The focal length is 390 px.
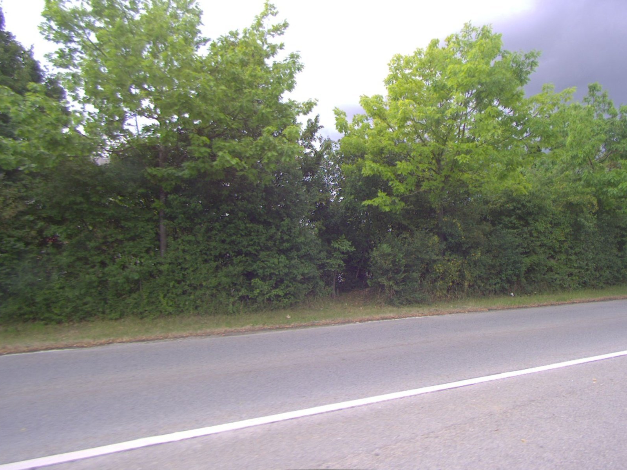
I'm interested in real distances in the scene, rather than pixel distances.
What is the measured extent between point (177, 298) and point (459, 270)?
28.4 feet

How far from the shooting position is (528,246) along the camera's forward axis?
544 inches

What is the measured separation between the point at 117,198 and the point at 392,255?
740cm

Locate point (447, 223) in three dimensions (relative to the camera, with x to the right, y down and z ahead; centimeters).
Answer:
(435, -34, 1234)

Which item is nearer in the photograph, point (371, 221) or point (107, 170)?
point (107, 170)

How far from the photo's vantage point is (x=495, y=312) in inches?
335

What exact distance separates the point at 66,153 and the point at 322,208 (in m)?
7.59

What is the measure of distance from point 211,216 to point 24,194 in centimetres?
399

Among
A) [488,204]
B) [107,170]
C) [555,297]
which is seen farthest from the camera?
[488,204]

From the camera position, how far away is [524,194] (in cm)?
1406

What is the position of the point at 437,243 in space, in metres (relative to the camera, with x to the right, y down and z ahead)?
(3.89, 0.24, 11.85)

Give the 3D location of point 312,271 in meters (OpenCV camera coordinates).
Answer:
(-0.01, 1.00, 11.11)

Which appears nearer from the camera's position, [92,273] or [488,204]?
[92,273]

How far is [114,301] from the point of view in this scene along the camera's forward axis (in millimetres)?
8843

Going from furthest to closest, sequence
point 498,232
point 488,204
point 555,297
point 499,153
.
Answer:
1. point 488,204
2. point 498,232
3. point 555,297
4. point 499,153

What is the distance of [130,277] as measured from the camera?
8.88m

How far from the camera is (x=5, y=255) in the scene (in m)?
8.49

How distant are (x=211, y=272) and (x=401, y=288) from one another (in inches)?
212

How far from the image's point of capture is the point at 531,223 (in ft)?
45.3

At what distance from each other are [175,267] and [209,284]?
2.79ft

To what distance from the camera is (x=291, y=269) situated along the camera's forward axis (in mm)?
10196

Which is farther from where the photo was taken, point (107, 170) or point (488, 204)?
point (488, 204)

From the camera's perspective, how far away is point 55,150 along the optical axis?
753cm
